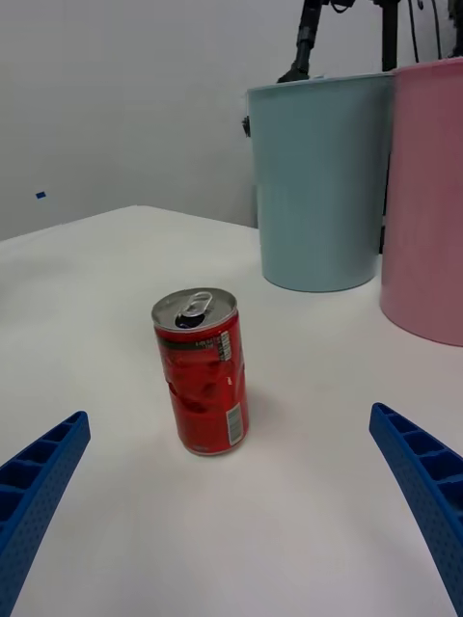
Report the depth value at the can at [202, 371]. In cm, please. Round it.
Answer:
Approximately 22 centimetres.
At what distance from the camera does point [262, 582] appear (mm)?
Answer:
The camera is 186 millimetres from point [262, 582].
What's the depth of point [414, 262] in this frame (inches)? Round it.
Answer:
Roughly 13 inches from the viewpoint.
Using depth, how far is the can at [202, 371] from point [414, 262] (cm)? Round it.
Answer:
~23 centimetres
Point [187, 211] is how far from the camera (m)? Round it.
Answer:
It's about 1.73 metres away.
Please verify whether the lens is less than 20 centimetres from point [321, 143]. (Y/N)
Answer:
N.
